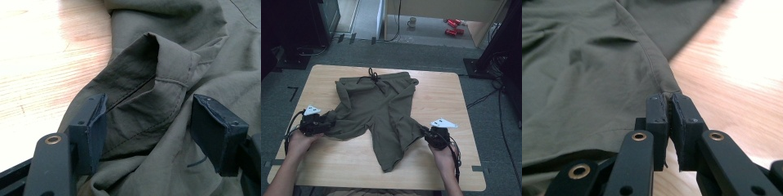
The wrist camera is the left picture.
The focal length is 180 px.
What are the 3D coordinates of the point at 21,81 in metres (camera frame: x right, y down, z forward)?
(-0.088, -0.014, 0.144)

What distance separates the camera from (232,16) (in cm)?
21.0

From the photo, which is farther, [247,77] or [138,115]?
[247,77]

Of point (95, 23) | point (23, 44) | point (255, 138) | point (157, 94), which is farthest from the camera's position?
point (95, 23)

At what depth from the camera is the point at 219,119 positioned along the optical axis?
75 millimetres

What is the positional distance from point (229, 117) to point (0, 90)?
0.515 feet

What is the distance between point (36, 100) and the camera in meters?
0.137

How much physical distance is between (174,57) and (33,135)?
109mm

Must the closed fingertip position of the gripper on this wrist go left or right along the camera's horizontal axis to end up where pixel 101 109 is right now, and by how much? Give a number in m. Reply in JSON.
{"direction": "left", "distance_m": 0.026}

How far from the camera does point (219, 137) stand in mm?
73

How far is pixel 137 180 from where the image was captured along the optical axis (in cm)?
9.2

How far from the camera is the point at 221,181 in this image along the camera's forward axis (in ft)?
0.351

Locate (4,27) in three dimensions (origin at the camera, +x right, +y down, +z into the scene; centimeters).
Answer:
(-11.9, -6.7, 16.8)

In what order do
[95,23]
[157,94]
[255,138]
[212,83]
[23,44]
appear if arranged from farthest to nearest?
1. [95,23]
2. [23,44]
3. [212,83]
4. [157,94]
5. [255,138]

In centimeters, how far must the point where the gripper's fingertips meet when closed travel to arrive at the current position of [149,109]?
0.9

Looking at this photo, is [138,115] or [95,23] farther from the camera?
[95,23]

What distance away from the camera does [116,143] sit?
0.349 feet

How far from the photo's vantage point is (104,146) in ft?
0.347

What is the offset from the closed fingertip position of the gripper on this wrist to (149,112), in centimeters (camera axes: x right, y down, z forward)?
(0.0, 0.1, -0.8)

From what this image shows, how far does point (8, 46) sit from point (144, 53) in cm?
12.7

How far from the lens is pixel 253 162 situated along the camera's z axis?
60 millimetres

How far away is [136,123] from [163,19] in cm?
12.2

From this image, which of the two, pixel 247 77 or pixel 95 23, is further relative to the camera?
pixel 95 23

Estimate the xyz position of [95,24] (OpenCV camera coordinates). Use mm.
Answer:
(-37, -75, 183)

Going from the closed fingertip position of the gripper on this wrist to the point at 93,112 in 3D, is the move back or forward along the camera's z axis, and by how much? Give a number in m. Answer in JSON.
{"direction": "back", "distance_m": 0.032}

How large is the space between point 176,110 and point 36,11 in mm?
176

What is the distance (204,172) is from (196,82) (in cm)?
6.2
